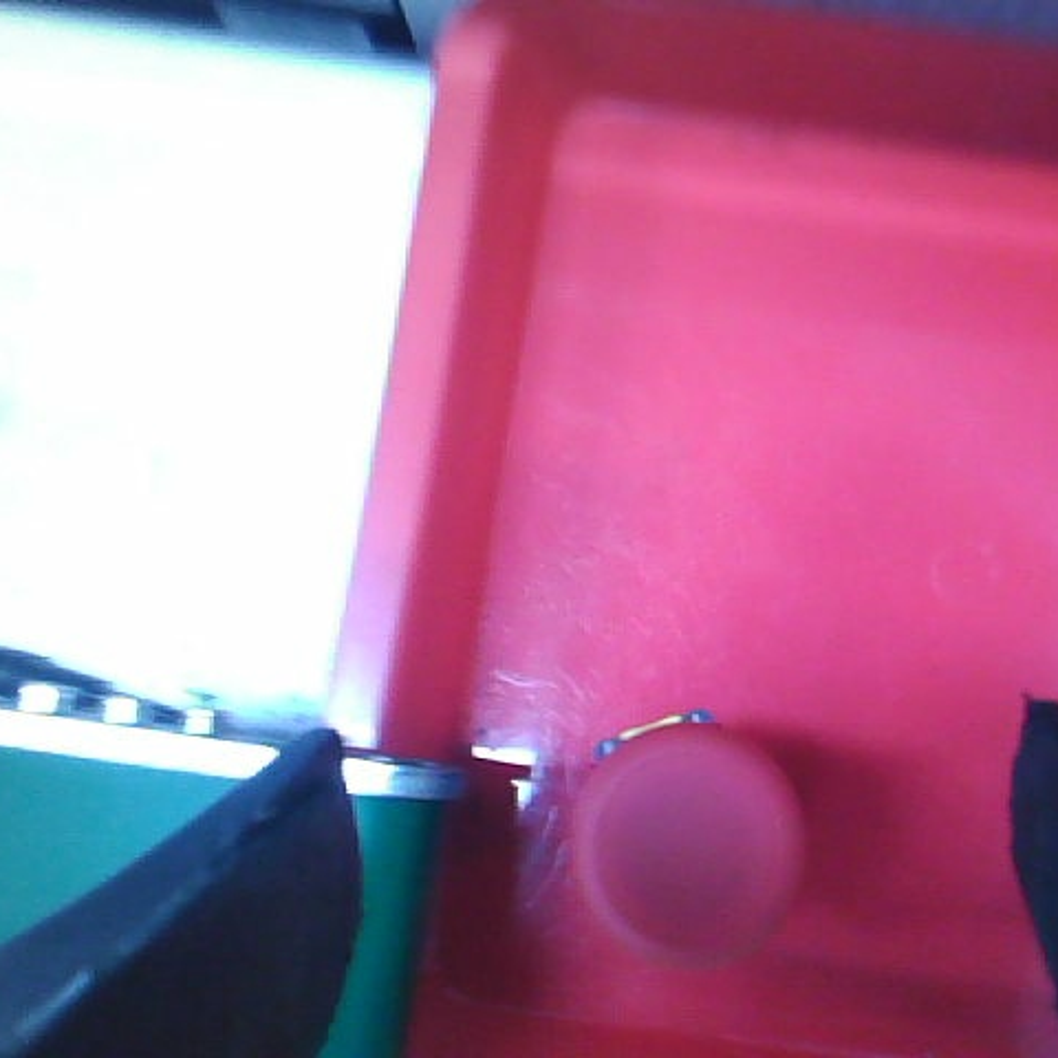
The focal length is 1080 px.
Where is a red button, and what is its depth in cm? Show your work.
Location: (691, 847)
Endpoints: (591, 770), (783, 914)
Span in the image = sqrt((783 - 591)**2 + (914 - 770)**2) = 240 px
Actual span ~ 3.9 cm
Depth = focal length * actual span / span in the image = 1080 * 3.9 / 240 = 17.6 cm
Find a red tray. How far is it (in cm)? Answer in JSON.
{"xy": [902, 439], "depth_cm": 26.6}
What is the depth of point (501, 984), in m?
0.238
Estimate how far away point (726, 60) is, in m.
0.251
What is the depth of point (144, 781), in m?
0.182
